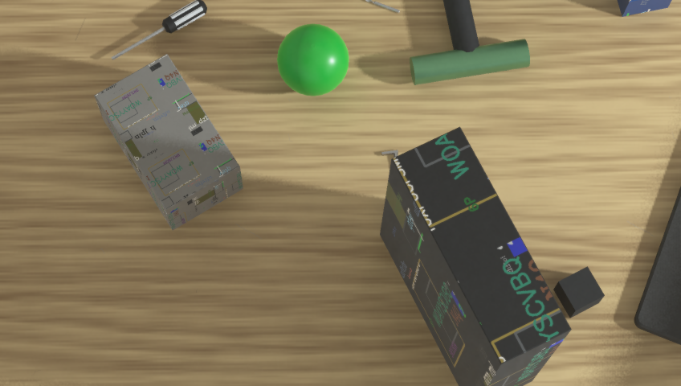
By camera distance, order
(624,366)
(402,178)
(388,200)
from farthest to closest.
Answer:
(624,366) > (388,200) > (402,178)

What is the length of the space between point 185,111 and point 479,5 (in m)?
0.313

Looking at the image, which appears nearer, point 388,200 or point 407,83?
point 388,200

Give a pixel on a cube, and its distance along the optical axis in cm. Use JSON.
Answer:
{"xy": [578, 292], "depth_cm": 134.9}

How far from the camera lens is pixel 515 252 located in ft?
3.815

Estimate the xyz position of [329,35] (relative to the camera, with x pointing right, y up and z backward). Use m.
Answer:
(-0.010, 0.143, -1.386)

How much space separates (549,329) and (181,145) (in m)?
0.388

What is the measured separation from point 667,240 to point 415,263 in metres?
0.255

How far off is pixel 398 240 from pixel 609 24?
326mm

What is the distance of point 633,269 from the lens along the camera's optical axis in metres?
1.387

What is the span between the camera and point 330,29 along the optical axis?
1397 millimetres

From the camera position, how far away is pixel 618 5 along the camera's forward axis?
1.465 meters

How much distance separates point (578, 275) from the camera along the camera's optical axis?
1.354 m

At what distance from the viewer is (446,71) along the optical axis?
141.8cm

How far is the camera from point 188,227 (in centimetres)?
139.2

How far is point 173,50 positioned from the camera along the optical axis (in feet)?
4.738

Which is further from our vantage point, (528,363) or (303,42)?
(303,42)

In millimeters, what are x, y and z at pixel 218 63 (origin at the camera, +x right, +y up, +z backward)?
(-116, 123, -1441)

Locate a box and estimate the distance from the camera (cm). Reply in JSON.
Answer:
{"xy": [468, 266], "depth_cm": 115.9}
